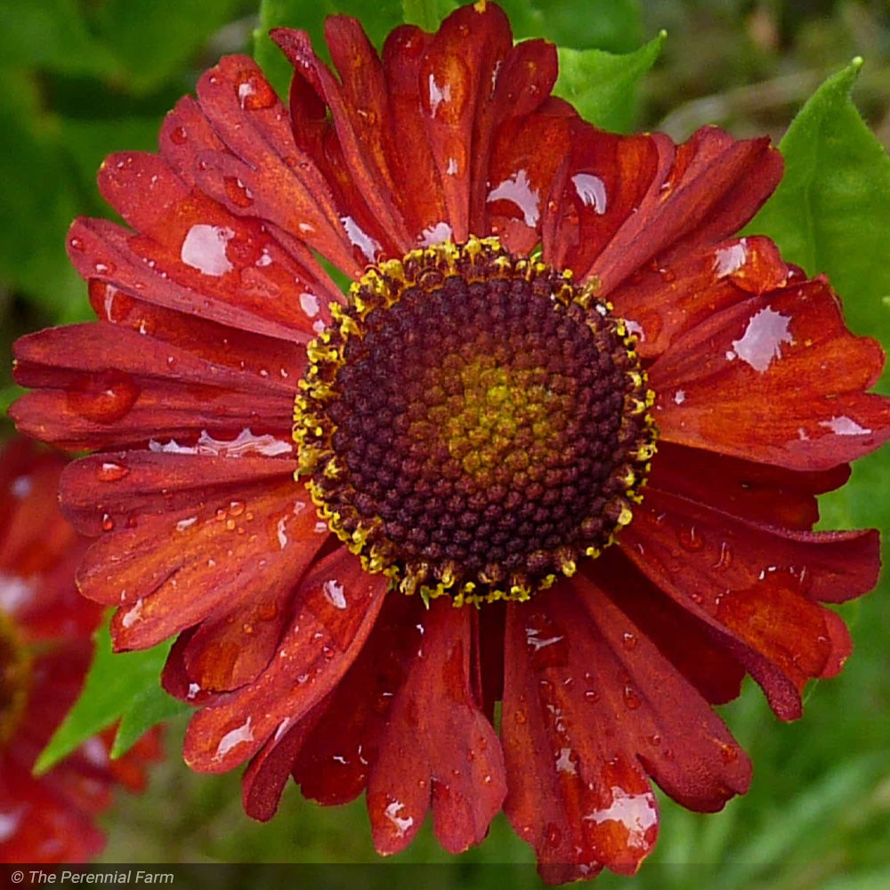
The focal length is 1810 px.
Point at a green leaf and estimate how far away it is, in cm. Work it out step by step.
Position in the image: (105, 696)
Edge pixels: (37, 772), (169, 641)
Size in the image = √((169 − 37)² + (772 − 641)²) = 186 px
Physical size ≈ 1.3 cm
Distance = focal length × physical size / size in the image = 1810 × 1.3 / 186 = 12.7 cm
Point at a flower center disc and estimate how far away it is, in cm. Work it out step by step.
Position in the image: (473, 422)
Edge pixels: (350, 291), (598, 553)
Size in the image = √((598 − 350)² + (553 − 291)²) = 361 px
Physical size ≈ 2.0 cm
Distance = focal length × physical size / size in the image = 1810 × 2.0 / 361 = 10.0 cm
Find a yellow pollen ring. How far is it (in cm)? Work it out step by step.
Position in the image: (469, 421)
Edge pixels: (365, 274), (573, 573)
Size in the image = √((573 − 365)² + (573 − 274)²) = 364 px
Physical size ≈ 2.0 cm
Distance = focal length × physical size / size in the image = 1810 × 2.0 / 364 = 9.9 cm
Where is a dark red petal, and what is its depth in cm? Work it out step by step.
Position in the image: (602, 736)
Edge pixels: (557, 589), (637, 867)
Size in the image = √((637 − 557)² + (867 − 589)²) = 289 px
Physical size ≈ 1.6 cm
Distance = focal length × physical size / size in the image = 1810 × 1.6 / 289 = 10.0 cm
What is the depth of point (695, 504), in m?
0.104
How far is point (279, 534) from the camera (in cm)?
10.4
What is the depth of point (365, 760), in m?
0.103
